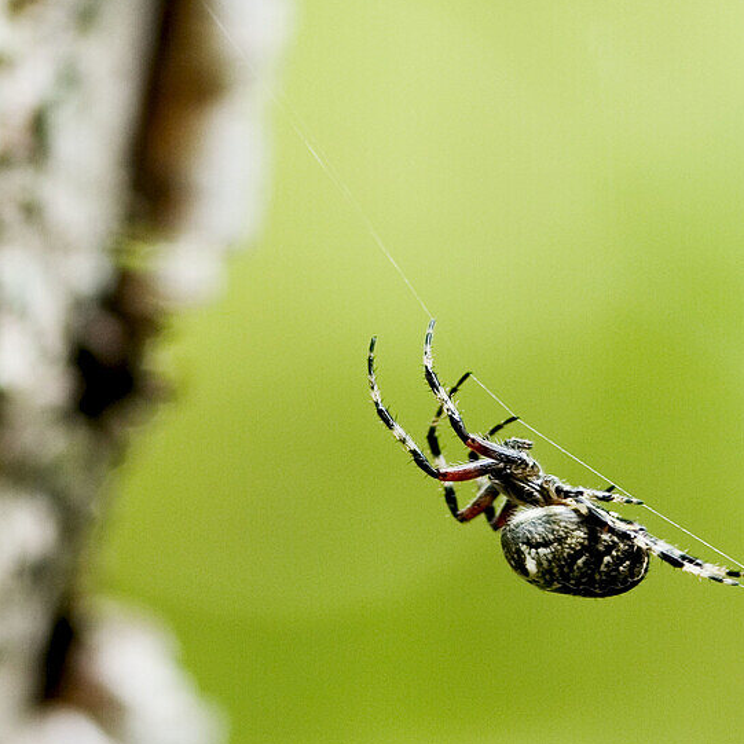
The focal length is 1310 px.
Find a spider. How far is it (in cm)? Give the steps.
Location: (538, 506)
Opposite edges: (369, 388), (737, 582)
Apparent span = √((737 − 369)² + (582 − 388)²) = 416 px
True span ≈ 1.5 cm
Depth = focal length × true span ÷ apparent span = 1310 × 1.5 ÷ 416 = 4.7 cm
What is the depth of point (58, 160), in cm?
3.3
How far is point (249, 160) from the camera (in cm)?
3.6
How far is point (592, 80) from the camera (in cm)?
6.2
